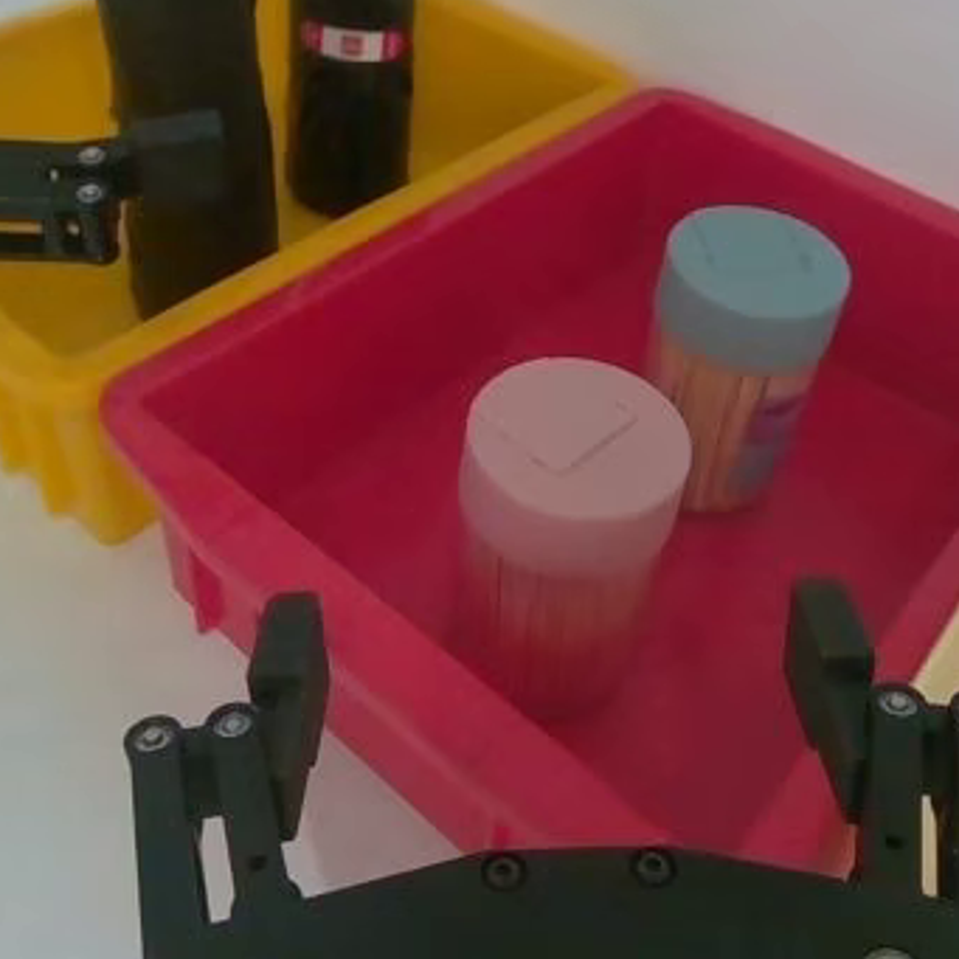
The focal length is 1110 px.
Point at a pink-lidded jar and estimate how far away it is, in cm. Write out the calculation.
Location: (575, 462)
Edges: (463, 511), (656, 563)
Size in the image = √((656 − 463)² + (563 − 511)²) = 200 px
Actual size ≈ 4.2 cm
Depth = focal length × actual size / size in the image = 1110 × 4.2 / 200 = 23.3 cm
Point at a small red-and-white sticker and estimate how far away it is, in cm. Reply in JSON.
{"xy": [350, 46], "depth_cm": 37.0}
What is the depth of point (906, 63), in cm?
33.6
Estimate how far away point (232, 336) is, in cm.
26.9
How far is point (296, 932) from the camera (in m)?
0.103
